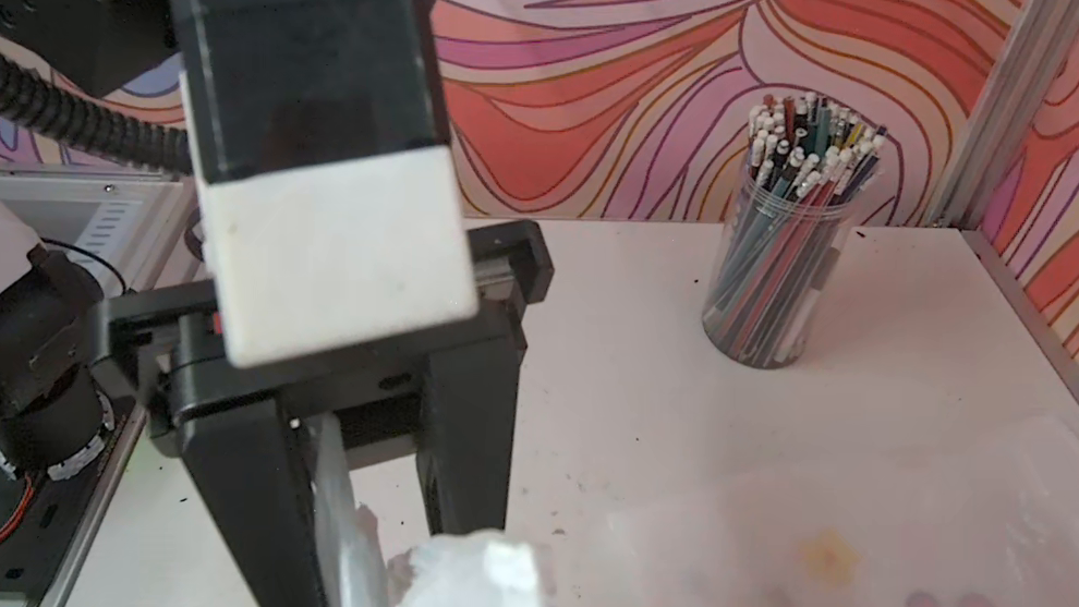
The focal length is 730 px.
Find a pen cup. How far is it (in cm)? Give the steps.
Position in the image: (779, 244)
Edge pixels: (717, 258), (819, 294)
Size in the image = √((819 - 717)² + (294 - 258)²) = 108 px
Real size ≈ 7.7 cm
Depth = focal length × real size / size in the image = 730 × 7.7 / 108 = 52.0 cm
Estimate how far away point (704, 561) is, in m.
0.46
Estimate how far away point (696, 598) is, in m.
0.45
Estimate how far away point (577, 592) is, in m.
0.45
